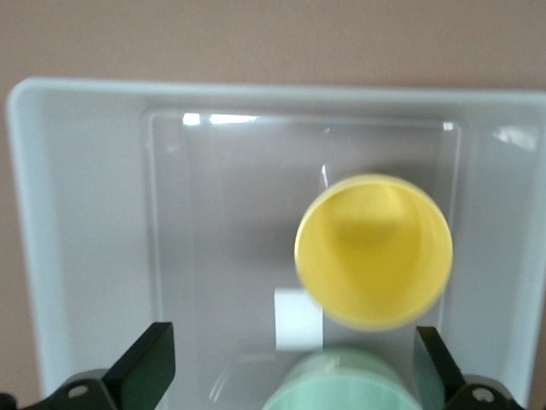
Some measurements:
[request] How wide must the gripper open to fit around the white label in centimetres? A rough figure will do.
[reply] 4 cm.
[request] How far is the white label @ (x=297, y=319) located from the cup @ (x=373, y=252) in centimetres? A rough figure will do.
[reply] 8 cm.
[request] How do the bowl and the cup compare, which is closer to the camera?
[reply] The cup.
[request] How far into the scene is the white label, counting from the camera in centimetres? A rough figure will do.
[reply] 31 cm.
